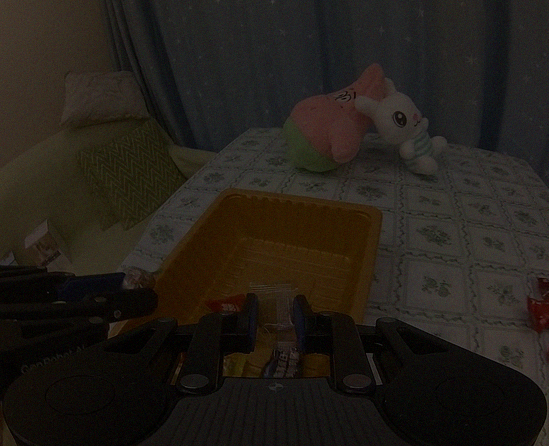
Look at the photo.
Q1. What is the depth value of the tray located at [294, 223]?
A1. 353 mm

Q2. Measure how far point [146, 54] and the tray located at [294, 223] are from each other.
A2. 1214 mm

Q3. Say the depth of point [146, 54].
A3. 1022 mm

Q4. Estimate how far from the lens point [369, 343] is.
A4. 83 mm

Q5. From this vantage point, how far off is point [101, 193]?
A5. 1022 mm

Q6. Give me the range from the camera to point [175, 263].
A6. 289 mm

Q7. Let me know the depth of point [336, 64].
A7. 757 mm

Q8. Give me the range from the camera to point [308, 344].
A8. 91 mm

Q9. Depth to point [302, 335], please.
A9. 95 mm

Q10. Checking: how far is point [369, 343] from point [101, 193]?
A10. 1231 mm

